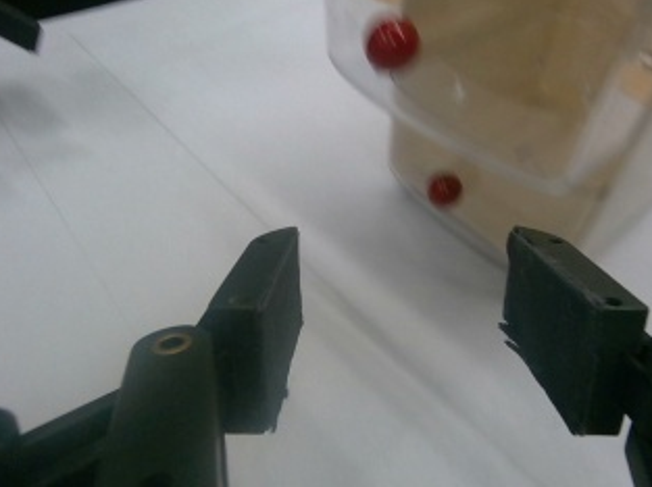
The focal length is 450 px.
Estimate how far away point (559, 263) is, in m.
0.084
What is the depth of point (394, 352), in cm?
22.0
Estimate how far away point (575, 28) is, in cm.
29.8
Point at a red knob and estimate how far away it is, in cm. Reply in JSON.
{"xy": [392, 40], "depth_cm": 13.6}
